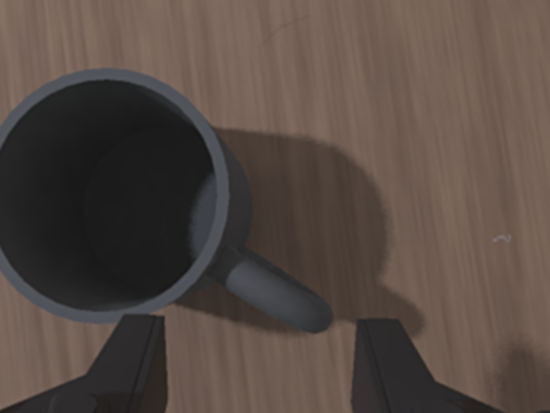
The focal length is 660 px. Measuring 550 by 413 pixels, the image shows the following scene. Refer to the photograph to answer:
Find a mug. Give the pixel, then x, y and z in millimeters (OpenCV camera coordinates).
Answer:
(125,205), at (-55, 0, 239)

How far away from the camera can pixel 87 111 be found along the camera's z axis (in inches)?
7.63

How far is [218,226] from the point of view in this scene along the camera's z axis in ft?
0.538

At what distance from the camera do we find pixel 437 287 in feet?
0.778

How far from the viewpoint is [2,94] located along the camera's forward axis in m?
0.248

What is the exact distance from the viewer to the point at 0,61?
24.9cm

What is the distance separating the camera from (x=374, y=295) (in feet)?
0.781

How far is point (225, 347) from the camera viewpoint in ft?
0.785

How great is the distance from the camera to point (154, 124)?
0.759ft
